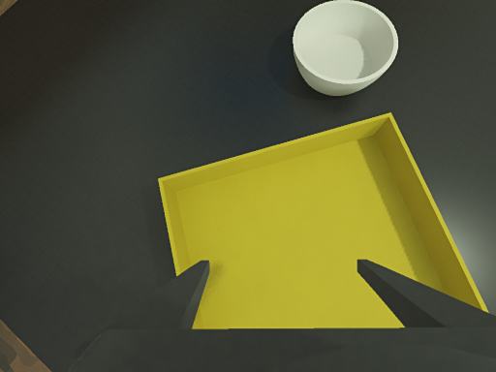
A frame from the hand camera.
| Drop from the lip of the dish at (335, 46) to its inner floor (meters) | 0.037 |
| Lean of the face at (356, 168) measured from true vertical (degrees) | 90 |
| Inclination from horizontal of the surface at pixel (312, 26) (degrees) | 74 |
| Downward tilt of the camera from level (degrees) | 74 |
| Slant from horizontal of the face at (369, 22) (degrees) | 76 |
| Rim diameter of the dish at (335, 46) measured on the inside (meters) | 0.111 |
